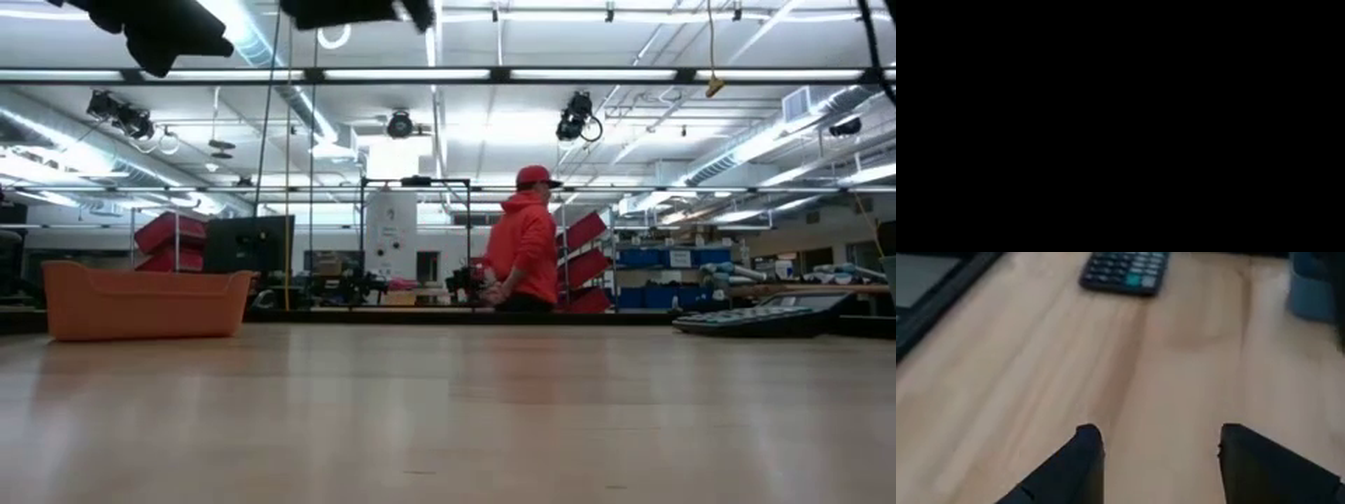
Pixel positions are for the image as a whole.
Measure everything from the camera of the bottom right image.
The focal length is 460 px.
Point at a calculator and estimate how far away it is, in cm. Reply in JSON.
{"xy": [1127, 256], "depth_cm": 67.9}
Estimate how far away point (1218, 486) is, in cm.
40.4
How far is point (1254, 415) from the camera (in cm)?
46.5
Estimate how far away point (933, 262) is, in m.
2.51
